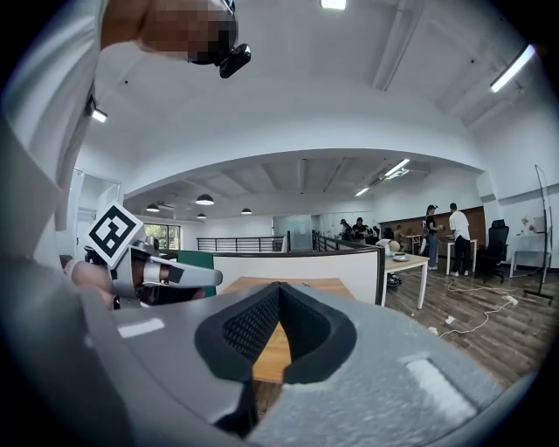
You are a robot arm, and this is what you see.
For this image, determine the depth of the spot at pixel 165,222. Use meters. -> 4.64 metres.
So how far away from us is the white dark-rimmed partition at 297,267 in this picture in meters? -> 1.21 metres.
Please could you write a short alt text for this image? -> Fisheye view from a gripper in a white-walled workspace with people in the background.
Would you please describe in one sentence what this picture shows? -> A wide-angle view past a dark gripper shows a bright room with white walls, a low white partition, desks, a wooden-looking floor and several people in the background.
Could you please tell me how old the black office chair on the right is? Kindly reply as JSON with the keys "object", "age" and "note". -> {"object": "black office chair", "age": null, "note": "The chair's age can't be told from the photo."}
